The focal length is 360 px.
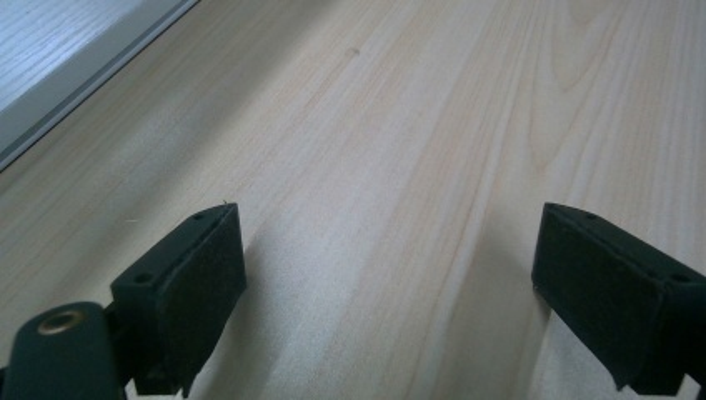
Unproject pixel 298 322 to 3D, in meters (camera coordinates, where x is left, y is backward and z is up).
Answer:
(0.015, -0.097, -0.033)

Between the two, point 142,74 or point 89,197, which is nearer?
point 89,197

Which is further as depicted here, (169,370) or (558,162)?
(558,162)

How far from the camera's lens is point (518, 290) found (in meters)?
0.101

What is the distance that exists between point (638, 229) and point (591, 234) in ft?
0.181

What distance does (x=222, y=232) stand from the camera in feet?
0.258

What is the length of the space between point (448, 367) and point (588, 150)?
89mm

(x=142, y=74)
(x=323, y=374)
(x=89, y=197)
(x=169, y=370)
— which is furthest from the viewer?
(x=142, y=74)

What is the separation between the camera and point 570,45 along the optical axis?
0.150 meters

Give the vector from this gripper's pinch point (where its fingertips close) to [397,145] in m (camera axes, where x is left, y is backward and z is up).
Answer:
(-0.006, -0.011, 0.026)

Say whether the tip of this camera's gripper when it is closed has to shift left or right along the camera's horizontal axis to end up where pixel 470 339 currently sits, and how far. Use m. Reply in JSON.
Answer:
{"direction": "right", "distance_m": 0.021}

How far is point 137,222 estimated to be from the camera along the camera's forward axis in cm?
11.0

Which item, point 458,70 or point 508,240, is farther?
point 458,70

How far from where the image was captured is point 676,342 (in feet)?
0.191

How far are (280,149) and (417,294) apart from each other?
2.57 inches

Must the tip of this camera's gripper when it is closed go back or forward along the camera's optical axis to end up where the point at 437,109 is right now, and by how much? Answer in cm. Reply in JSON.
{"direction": "forward", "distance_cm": 1.9}

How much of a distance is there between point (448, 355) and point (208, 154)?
0.318ft

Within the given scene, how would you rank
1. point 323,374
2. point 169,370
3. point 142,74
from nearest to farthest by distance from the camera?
point 169,370 < point 323,374 < point 142,74

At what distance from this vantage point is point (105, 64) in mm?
132

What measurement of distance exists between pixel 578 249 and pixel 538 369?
0.037 metres

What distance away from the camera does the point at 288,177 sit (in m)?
0.118

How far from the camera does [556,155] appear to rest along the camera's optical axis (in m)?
0.123

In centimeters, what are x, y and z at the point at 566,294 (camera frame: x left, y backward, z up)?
(-4.7, -7.9, -2.1)

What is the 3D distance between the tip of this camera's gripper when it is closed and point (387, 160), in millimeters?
22

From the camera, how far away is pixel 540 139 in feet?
0.415

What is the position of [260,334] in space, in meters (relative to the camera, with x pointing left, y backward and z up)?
(0.024, -0.095, -0.035)

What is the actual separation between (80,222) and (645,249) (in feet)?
0.474
